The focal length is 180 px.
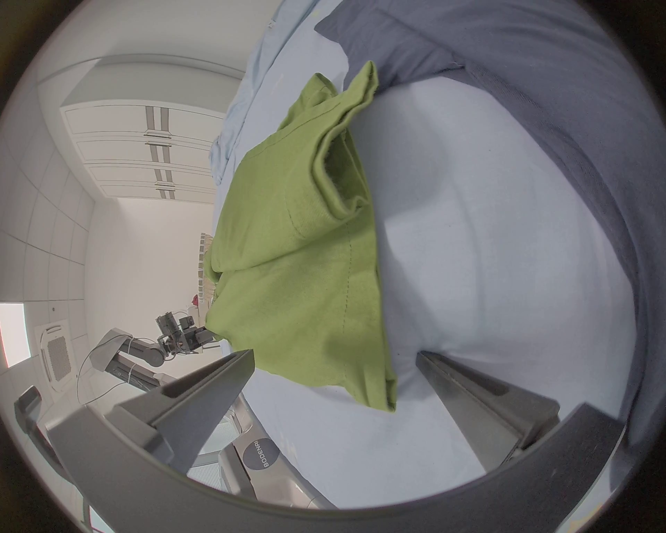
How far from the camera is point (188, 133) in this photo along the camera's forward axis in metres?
0.94

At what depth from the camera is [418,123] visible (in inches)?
2.59

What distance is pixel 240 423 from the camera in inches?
14.09

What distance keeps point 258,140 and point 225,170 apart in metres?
0.67

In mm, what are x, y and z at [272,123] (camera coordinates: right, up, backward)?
(-95, 224, -229)

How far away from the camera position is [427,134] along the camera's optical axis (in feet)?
0.21

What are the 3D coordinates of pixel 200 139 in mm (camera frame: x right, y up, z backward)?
(-1045, 1002, -1034)

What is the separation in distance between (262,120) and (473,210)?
405mm

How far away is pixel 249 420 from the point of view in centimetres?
33.1

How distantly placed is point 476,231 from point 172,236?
2765 millimetres

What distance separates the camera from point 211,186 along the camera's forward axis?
1691 millimetres

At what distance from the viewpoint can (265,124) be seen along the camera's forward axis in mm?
258

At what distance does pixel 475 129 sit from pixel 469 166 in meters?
0.01

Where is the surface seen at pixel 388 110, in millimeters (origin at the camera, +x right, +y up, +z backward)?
(30, 85, -76)

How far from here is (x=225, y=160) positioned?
0.71 m

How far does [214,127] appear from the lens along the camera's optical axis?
97.1 centimetres
